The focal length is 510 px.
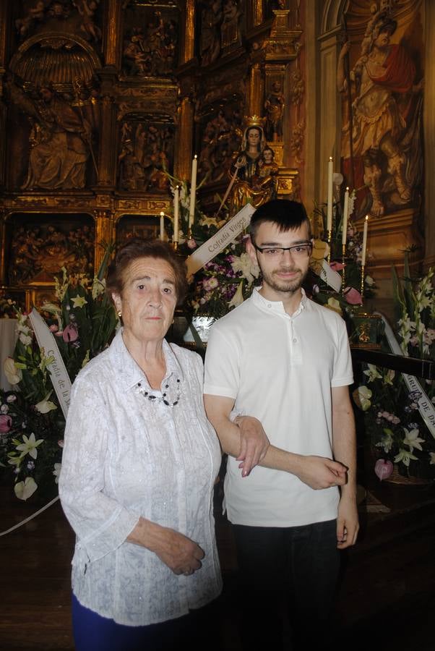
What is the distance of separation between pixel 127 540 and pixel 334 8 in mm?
8125

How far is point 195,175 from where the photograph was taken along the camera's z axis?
3115 mm

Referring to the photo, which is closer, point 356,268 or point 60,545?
point 60,545

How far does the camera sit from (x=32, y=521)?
3.00 m

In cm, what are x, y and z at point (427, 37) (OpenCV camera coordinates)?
(245, -335, 598)

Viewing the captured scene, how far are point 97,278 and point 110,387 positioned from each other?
1.87 meters

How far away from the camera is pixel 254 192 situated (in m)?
4.20

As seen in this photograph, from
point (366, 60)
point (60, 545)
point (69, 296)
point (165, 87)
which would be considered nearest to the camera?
point (60, 545)

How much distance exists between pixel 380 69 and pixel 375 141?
3.07 ft

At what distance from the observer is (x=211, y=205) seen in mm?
8914

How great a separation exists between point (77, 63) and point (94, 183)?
8.10 feet

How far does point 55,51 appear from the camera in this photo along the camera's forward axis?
10242 mm

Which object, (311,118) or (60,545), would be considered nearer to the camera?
(60,545)

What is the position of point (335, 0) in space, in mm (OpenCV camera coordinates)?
(1689, -4642, 7336)

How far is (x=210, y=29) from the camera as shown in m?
9.36

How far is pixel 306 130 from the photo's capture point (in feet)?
25.0

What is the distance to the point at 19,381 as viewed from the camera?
3287mm

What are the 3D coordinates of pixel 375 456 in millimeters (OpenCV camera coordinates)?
(1171, 973, 3807)

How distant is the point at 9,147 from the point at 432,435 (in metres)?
9.70

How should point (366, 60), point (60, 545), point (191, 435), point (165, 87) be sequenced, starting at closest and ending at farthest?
point (191, 435) → point (60, 545) → point (366, 60) → point (165, 87)

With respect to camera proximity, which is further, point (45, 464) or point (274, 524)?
point (45, 464)

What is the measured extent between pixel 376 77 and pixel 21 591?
7099 mm

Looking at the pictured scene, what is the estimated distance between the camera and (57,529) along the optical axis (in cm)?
290
